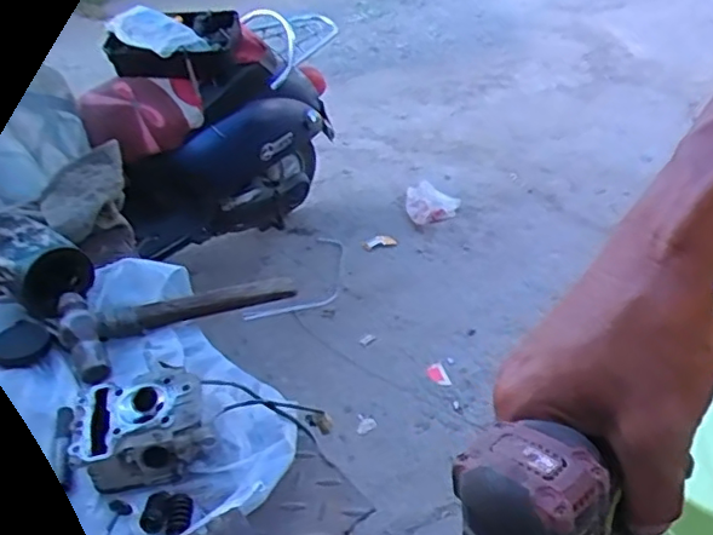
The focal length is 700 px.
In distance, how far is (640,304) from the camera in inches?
10.77

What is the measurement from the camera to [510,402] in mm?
295

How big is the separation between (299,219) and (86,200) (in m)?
1.23

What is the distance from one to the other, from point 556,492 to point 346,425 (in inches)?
53.23

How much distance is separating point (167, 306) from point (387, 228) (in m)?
1.38

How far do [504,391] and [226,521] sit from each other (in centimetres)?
29.3

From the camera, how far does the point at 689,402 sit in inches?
10.57

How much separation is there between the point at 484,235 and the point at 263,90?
86.8cm

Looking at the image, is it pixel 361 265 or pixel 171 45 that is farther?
pixel 361 265

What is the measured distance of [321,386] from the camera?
163.8 centimetres

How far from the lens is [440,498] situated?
1439 mm

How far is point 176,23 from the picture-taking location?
1.43 meters

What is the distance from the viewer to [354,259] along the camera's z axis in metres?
2.05

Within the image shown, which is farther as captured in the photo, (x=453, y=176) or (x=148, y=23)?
(x=453, y=176)

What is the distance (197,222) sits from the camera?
5.688 feet

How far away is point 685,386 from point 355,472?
1.27m

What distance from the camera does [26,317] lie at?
826 mm

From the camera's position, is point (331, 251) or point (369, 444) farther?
point (331, 251)

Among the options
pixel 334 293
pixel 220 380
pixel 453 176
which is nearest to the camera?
pixel 220 380

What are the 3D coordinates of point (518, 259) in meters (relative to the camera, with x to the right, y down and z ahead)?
(0.494, -0.024, 2.118)

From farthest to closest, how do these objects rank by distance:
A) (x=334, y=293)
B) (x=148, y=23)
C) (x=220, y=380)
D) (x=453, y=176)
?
(x=453, y=176)
(x=334, y=293)
(x=148, y=23)
(x=220, y=380)

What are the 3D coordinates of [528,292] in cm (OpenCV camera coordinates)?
(50.2, 7.2, 203.2)

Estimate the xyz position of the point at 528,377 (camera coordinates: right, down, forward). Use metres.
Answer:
(0.073, 0.046, 0.294)
